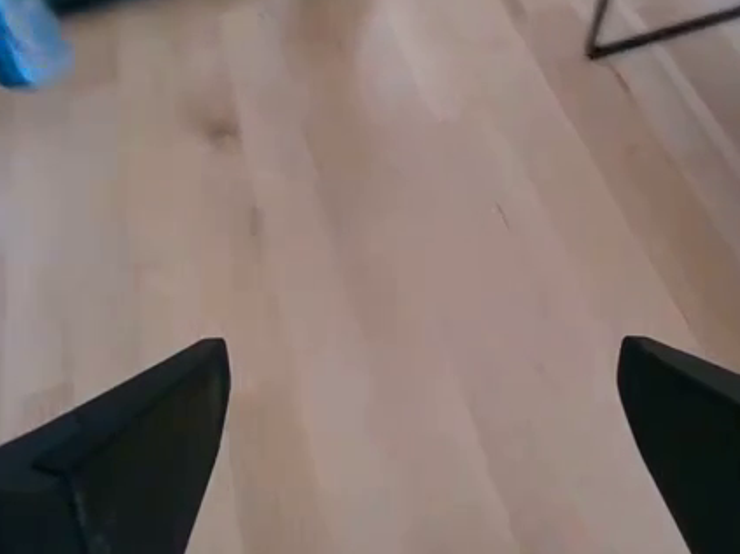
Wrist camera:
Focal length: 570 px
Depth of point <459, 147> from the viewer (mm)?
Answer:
412
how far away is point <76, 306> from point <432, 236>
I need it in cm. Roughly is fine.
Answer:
25
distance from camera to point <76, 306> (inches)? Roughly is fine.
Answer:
15
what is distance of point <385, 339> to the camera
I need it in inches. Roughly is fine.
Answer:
14
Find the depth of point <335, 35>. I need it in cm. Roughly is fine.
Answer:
48
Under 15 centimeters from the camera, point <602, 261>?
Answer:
no
